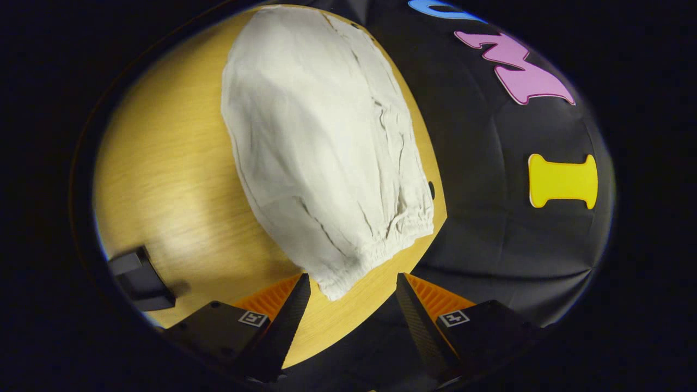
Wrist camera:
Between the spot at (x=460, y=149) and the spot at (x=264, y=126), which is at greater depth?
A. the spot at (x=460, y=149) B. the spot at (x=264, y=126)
A
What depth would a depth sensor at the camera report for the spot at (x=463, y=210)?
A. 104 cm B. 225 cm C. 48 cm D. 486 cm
C
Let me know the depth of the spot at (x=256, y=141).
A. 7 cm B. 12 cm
B
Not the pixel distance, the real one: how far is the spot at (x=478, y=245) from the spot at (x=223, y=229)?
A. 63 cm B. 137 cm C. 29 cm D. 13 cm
A
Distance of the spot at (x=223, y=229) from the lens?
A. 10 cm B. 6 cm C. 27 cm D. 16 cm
A
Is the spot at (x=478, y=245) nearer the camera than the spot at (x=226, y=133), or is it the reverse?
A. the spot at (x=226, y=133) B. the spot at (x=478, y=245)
A
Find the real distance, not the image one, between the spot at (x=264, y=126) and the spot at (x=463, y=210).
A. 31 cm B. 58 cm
B
